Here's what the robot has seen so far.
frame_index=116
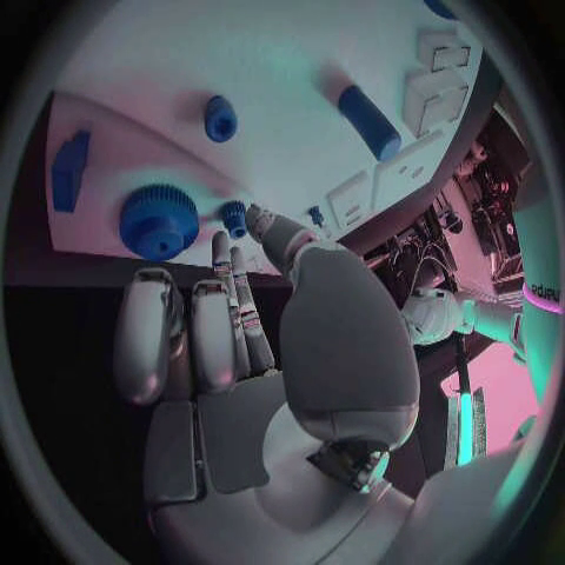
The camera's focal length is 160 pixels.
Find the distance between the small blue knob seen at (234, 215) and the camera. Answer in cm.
~11.9 centimetres
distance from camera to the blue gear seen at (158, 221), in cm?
~8.6 centimetres
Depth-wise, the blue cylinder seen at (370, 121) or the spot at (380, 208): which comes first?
the blue cylinder seen at (370, 121)
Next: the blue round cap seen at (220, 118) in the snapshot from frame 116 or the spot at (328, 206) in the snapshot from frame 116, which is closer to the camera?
the blue round cap seen at (220, 118) in the snapshot from frame 116
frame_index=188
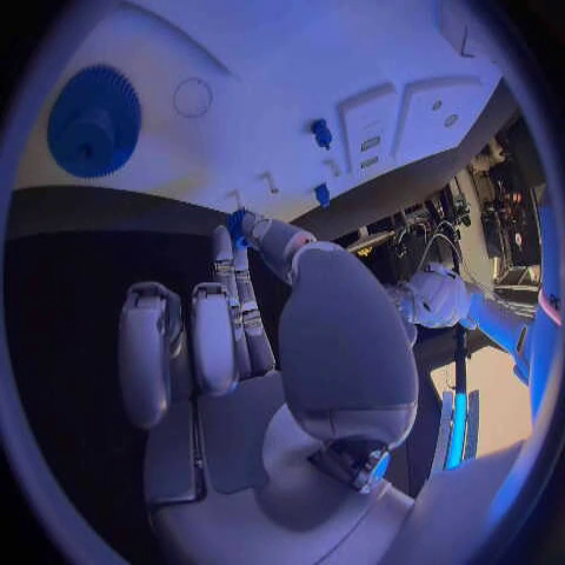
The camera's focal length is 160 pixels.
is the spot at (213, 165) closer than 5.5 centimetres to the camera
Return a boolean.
false
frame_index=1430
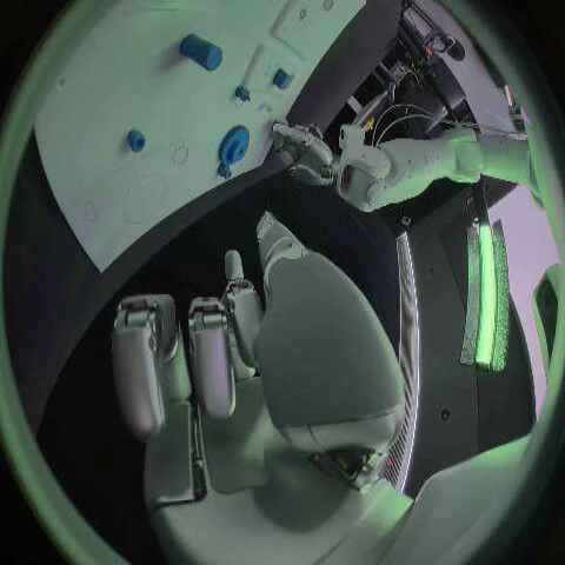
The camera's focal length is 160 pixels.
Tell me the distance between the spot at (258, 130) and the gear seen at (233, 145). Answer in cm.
~7.6 centimetres
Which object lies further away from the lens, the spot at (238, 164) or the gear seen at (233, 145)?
the spot at (238, 164)
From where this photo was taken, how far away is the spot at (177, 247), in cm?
~29.0 centimetres
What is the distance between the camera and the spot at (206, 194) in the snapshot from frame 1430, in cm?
~28.1 centimetres
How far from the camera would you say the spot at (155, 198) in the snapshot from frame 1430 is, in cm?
~16.3 centimetres
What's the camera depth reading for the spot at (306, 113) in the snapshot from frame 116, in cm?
~6.9 centimetres
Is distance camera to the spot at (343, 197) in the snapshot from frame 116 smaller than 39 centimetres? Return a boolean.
true
